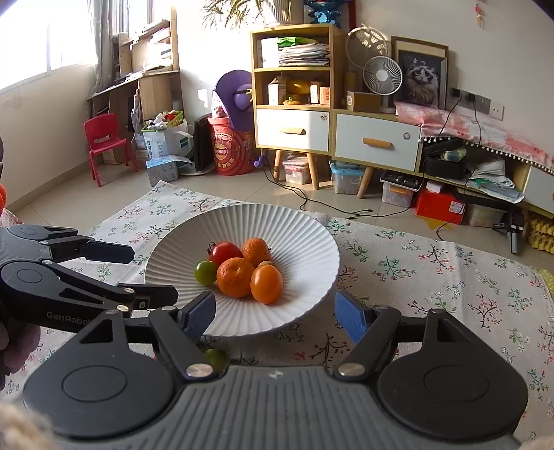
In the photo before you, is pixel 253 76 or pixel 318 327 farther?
pixel 253 76

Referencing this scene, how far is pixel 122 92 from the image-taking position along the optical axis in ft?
5.348

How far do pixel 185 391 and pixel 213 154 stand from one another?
5.269 feet

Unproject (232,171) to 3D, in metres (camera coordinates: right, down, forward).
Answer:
(-0.245, -0.369, 1.452)

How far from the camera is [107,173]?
5.788 feet

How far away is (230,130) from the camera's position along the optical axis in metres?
1.310

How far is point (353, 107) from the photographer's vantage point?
934mm

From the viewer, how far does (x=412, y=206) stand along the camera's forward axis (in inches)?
42.89

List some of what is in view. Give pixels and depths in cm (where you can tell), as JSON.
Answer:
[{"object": "green fruit", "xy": [215, 358]}, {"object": "white ribbed plate", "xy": [298, 239], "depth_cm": 31.4}]

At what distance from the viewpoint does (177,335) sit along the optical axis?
0.071m

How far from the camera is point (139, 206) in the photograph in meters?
0.475

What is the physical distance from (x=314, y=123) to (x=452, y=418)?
1164 mm

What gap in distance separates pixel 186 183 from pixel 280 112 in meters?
0.681

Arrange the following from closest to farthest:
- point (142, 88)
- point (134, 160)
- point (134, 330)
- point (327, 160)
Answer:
point (134, 330)
point (327, 160)
point (142, 88)
point (134, 160)

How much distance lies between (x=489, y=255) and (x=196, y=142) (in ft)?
4.685

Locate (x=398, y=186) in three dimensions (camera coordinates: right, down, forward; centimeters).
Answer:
(53.5, -21.3, 101.3)

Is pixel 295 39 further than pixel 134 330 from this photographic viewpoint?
Yes

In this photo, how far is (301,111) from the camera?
3.452ft
